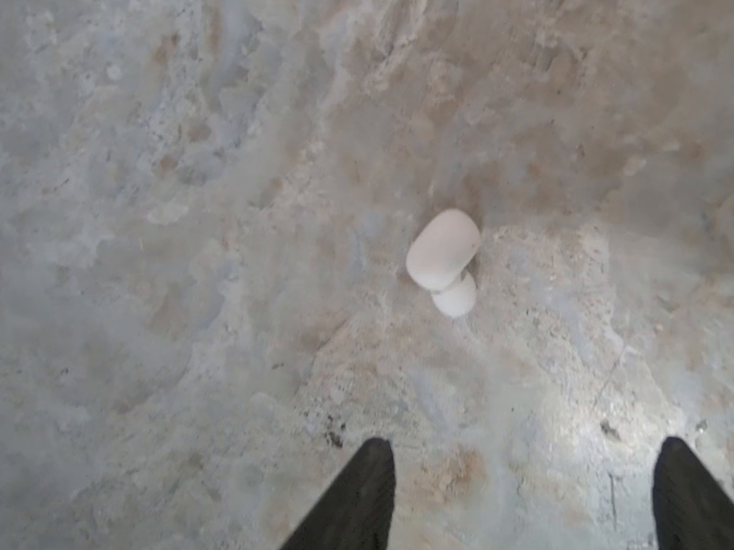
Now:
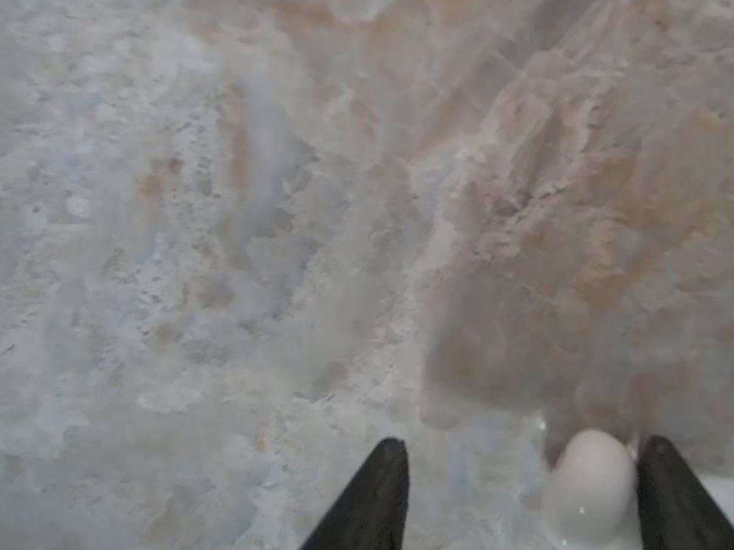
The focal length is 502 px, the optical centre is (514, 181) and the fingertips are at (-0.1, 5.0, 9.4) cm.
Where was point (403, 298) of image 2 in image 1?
[317, 125]
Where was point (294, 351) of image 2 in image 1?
[248, 171]
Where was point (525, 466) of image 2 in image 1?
[398, 250]
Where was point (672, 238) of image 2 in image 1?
[481, 71]
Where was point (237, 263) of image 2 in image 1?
[213, 107]
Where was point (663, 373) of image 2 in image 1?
[482, 171]
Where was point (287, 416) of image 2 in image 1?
[244, 221]
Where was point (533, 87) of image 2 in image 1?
out of view
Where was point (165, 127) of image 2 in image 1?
[170, 13]
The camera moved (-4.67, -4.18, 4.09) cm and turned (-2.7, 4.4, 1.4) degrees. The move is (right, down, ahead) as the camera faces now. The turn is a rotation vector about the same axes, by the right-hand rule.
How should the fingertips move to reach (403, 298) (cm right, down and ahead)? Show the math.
Match in image 1: (317, 125)
Lens distortion: small
Without the rotation = (317, 125) rotated by (2.7, -4.4, -1.4) degrees = (268, 104)
Shift in y = 104 − 298 = -194 px
Pixels from centre = 104 − 181 = -77 px
Depth = (focal length × move down − pixels from centre × move ahead) ÷ shift = (502 × (-4.18) − (-77) × 4.09) ÷ (-194) = (-2098.36 − (-314.93)) ÷ (-194) = -1783.43 ÷ (-194) = 9.2 cm
Right of the camera = (x − centre x) × depth ÷ focal length = (403 − 514) × 9.2 ÷ 502 = -2.0 cm
Down from the camera = (y − centre y) × depth ÷ focal length = (298 − 181) × 9.2 ÷ 502 = 2.1 cm
Offset = (right, down, depth) − fingertips = (-2.0, 2.1, 9.2) − (-0.1, 5.0, 9.4) = (-1.9, -2.9, -0.2) cm
Between the fingers? no
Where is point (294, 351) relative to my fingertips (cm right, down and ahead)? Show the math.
Match in image 1: (248, 171)
Lens distortion: small
Without the rotation = (248, 171) rotated by (2.7, -4.4, -1.4) degrees = (195, 154)
Shift in y = 154 − 351 = -197 px
Pixels from centre = 154 − 181 = -27 px
Depth = (focal length × move down − pixels from centre × move ahead) ÷ shift = (502 × (-4.18) − (-27) × 4.09) ÷ (-197) = (-2098.36 − (-110.43)) ÷ (-197) = -1987.93 ÷ (-197) = 10.1 cm
Right of the camera ≈ -4.4 cm
Down from the camera ≈ 3.2 cm
Offset = (right, down, depth) − fingertips = (-4.4, 3.2, 10.1) − (-0.1, 5.0, 9.4) = (-4.3, -1.8, 0.7) cm
Between the fingers? maybe
